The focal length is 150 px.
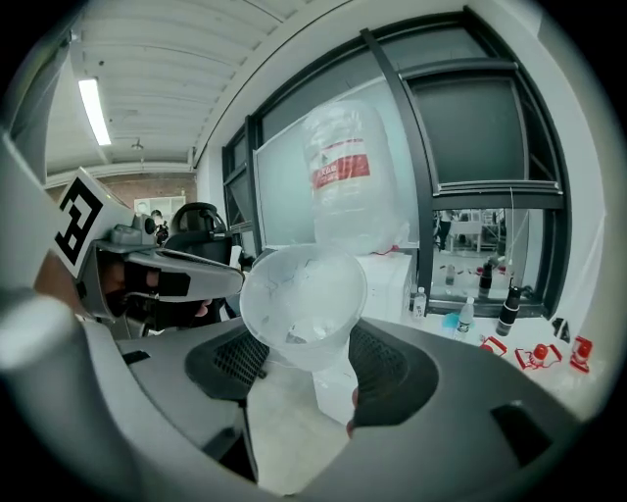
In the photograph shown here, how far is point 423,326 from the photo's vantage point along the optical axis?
25.07 inches

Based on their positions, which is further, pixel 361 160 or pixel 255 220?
pixel 255 220

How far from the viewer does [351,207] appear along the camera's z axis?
35.5 centimetres

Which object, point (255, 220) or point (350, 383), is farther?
point (255, 220)

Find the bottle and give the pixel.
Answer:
(348, 176)

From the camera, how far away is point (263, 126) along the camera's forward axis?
5.178 feet

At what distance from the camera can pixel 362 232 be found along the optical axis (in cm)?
37.6

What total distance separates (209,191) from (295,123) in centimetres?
175.1

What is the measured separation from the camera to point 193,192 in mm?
2475

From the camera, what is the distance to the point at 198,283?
0.104 meters

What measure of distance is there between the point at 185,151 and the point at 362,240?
3739mm

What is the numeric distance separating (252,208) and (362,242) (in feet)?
5.409

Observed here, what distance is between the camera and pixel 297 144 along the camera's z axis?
4.016ft

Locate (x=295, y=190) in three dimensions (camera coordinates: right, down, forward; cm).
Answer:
(-14.7, -54.8, 134.1)

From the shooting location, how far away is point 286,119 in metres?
1.308

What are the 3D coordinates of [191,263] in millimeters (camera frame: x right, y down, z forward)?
(-104, 13, 108)

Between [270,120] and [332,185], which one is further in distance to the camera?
[270,120]

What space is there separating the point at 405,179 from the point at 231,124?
7.787 ft

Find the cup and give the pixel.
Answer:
(304, 304)
